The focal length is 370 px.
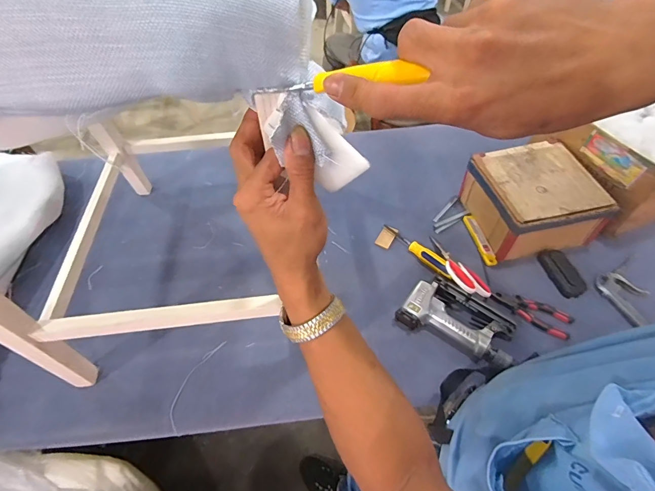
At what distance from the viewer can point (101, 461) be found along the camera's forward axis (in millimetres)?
924

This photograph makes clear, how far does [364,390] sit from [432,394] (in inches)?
15.81

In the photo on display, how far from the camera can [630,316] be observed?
0.725 m

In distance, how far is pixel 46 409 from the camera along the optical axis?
68.1 cm

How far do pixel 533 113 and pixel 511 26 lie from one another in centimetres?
4.5

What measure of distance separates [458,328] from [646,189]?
0.458m

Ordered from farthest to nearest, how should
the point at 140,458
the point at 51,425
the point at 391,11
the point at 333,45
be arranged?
the point at 333,45 → the point at 391,11 → the point at 140,458 → the point at 51,425

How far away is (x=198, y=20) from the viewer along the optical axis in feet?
0.741

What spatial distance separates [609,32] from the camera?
17.9 centimetres

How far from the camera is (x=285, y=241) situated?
298 mm

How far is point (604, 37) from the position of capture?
179 mm

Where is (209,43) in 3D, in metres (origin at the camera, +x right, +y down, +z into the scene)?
(-0.076, -0.130, 0.237)

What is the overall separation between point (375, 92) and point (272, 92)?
0.096 metres

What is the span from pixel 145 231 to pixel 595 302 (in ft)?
3.326

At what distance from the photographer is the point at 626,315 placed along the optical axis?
72.8 cm

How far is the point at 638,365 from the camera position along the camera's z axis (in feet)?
0.886

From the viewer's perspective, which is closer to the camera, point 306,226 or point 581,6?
point 581,6

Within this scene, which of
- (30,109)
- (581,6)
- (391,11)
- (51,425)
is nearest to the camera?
(581,6)

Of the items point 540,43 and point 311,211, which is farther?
point 311,211

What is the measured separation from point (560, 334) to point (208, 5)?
78.6 centimetres

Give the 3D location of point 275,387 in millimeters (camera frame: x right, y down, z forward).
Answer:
(-95, 261, 675)

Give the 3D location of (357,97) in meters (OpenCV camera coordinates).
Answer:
(0.019, -0.092, 0.229)

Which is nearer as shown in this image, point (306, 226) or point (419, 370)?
point (306, 226)
